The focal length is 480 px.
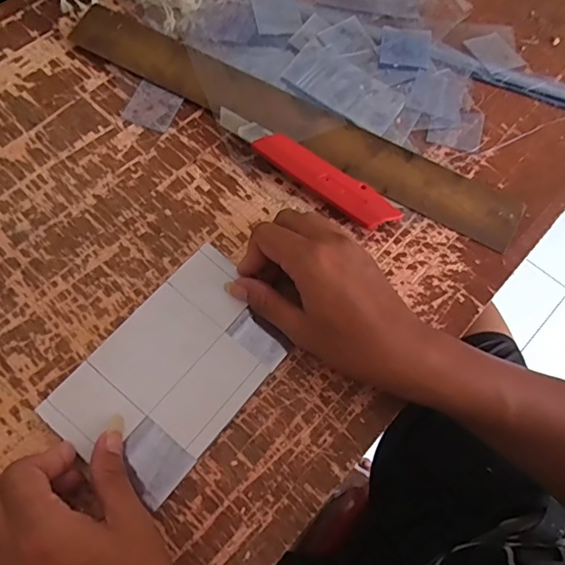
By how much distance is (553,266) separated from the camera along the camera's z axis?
54.77 inches

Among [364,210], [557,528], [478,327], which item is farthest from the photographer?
[478,327]

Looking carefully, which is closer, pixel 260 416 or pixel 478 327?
pixel 260 416

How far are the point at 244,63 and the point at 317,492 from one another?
370 mm

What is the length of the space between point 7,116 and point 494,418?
46.5 cm

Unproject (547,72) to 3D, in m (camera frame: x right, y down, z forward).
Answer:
(0.262, -0.208, 0.481)

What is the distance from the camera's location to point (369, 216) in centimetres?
38.7

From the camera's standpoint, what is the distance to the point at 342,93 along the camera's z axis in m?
0.441

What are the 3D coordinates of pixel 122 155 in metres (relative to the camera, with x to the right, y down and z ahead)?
(-0.140, -0.111, 0.422)

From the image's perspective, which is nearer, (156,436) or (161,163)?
(156,436)

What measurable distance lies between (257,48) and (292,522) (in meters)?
0.406

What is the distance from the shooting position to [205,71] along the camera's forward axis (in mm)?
444

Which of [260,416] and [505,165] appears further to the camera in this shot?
[505,165]

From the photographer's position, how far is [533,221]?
0.407 meters

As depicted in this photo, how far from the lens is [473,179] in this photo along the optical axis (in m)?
0.423

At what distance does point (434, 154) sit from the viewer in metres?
0.433

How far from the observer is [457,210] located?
0.406m

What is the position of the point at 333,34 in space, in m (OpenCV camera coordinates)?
(0.050, -0.240, 0.471)

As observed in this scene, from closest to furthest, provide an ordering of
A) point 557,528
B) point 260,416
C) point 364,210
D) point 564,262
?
1. point 260,416
2. point 364,210
3. point 557,528
4. point 564,262

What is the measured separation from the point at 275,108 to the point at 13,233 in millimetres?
245

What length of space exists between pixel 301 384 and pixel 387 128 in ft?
0.794

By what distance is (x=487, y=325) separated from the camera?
2.189 ft

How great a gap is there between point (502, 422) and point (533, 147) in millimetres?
263
